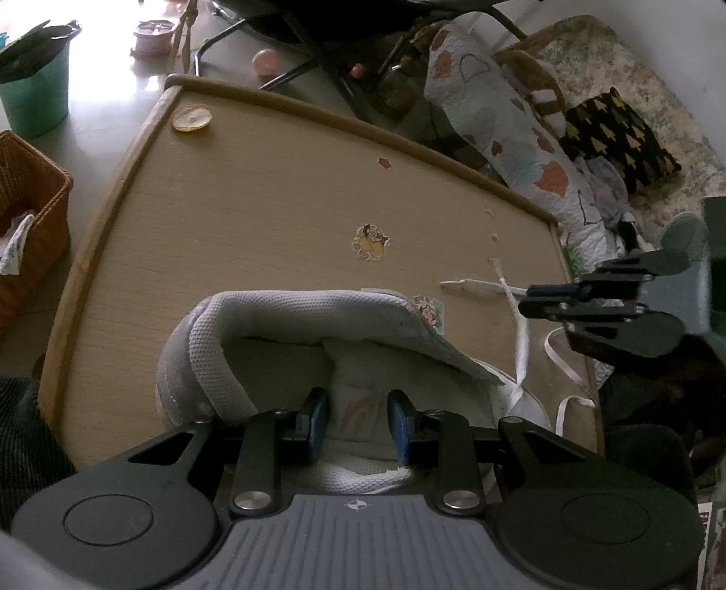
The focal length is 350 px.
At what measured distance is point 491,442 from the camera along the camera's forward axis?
88 millimetres

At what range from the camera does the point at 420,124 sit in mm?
1289

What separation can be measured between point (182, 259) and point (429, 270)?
0.608ft

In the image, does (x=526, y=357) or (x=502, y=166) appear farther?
(x=502, y=166)

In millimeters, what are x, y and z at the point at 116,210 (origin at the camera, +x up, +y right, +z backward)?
(56, -157, -183)

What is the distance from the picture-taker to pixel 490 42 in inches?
50.84

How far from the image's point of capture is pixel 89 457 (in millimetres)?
124

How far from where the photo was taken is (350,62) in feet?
3.982

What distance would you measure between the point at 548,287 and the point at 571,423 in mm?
145

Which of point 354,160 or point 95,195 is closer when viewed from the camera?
point 354,160

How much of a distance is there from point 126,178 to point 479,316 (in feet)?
0.962

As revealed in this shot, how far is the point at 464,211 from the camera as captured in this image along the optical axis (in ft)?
1.146

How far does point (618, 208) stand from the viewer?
32.13 inches

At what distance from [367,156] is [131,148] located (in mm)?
207

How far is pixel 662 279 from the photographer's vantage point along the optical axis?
0.648ft

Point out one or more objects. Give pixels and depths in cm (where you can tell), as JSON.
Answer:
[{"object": "round disc", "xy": [191, 118], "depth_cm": 23.9}, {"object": "white lace", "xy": [519, 336]}, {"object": "black pillow", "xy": [617, 138], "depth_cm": 87.4}, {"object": "patterned quilt", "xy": [504, 128], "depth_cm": 84.7}, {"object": "wicker basket", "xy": [16, 209]}, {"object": "teal bucket", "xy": [33, 95]}]

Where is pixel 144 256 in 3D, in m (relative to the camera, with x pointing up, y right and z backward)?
(0.024, -0.130, -0.183)

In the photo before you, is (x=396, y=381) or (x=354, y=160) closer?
(x=396, y=381)
